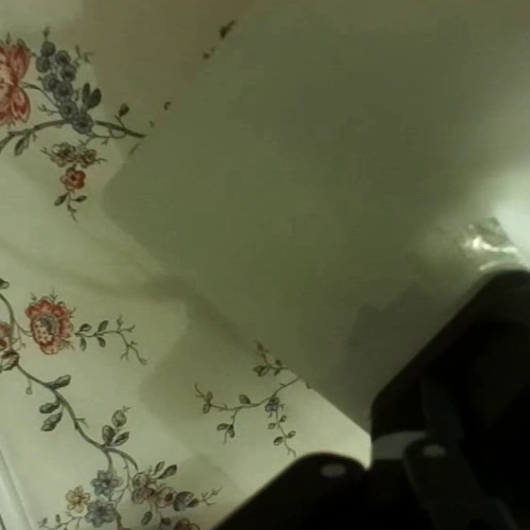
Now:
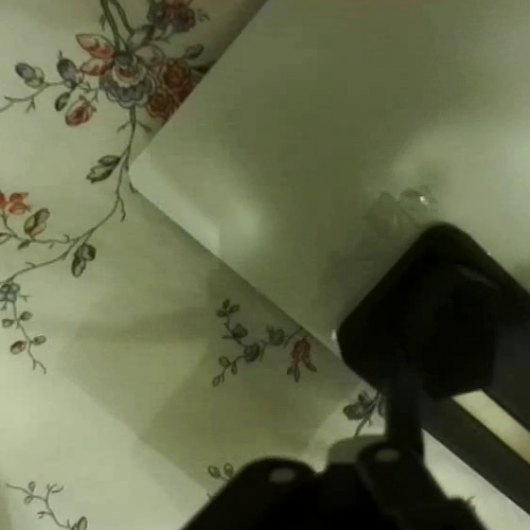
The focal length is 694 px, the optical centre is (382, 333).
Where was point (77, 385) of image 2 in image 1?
hidden
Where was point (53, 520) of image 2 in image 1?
out of view
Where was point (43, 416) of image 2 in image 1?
hidden
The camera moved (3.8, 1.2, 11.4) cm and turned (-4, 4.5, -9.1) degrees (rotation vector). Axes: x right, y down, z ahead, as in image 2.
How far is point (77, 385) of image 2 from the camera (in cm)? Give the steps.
Same point in image 1: hidden, so can't triangulate
Depth ≈ 24.9 cm
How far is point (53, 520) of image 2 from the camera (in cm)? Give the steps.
Same point in image 1: out of view, so can't triangulate
Depth ≈ 25.9 cm
